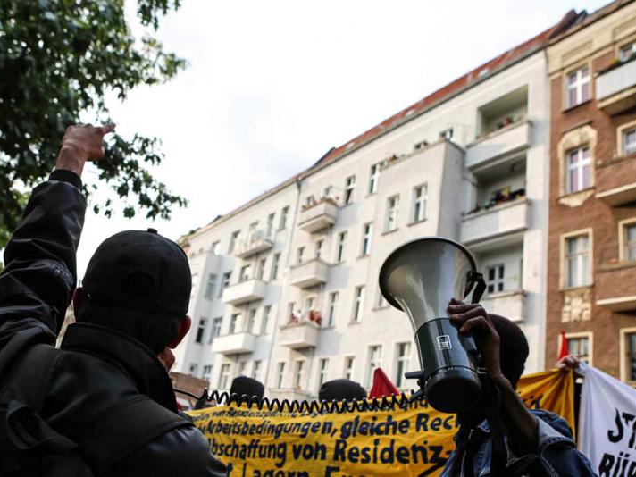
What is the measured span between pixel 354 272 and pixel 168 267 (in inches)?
934

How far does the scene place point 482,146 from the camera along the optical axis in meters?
21.5

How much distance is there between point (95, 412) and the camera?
1217mm

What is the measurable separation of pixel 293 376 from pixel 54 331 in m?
25.3

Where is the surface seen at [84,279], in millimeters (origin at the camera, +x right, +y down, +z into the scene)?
(-578, 101, 1481)

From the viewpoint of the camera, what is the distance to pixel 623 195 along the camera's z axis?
16.3 meters

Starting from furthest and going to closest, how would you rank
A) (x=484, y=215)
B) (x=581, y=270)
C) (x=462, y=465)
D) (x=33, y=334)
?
(x=484, y=215)
(x=581, y=270)
(x=462, y=465)
(x=33, y=334)

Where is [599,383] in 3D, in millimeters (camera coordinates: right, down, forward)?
(2164, 1115, 4672)

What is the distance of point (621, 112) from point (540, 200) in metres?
3.34

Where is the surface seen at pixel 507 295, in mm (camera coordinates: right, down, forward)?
(5656, 1692, 18082)

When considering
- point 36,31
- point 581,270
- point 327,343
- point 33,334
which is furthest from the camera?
point 327,343

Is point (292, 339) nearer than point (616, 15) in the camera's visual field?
No

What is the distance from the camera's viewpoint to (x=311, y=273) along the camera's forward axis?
86.9ft

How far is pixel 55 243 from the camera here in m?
1.71

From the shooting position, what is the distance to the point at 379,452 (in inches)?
145

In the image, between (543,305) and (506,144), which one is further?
(506,144)

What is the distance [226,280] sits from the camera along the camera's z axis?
3634 centimetres

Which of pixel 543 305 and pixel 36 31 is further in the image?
pixel 543 305

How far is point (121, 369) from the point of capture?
1.31 m

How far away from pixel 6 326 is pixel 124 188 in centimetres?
729

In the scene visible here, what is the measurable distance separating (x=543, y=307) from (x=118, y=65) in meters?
13.7

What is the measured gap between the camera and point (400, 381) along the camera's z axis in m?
20.6

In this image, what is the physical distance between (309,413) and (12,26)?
5.35 m
